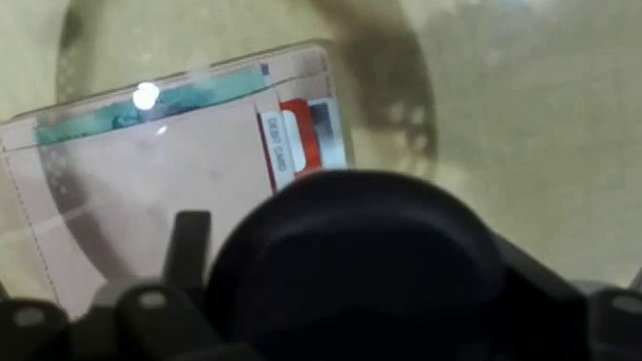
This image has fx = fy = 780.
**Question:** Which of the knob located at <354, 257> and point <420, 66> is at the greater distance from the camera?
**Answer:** point <420, 66>

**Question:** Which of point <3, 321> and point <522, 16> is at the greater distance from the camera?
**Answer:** point <522, 16>

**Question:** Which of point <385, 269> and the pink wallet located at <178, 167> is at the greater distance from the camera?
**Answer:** pink wallet located at <178, 167>

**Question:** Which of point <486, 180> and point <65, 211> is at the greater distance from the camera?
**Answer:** point <486, 180>

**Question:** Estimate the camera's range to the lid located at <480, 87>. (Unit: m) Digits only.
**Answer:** 0.280

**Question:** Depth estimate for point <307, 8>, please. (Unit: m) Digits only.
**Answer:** 0.257

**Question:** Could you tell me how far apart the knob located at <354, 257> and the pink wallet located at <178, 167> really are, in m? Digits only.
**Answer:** 0.131

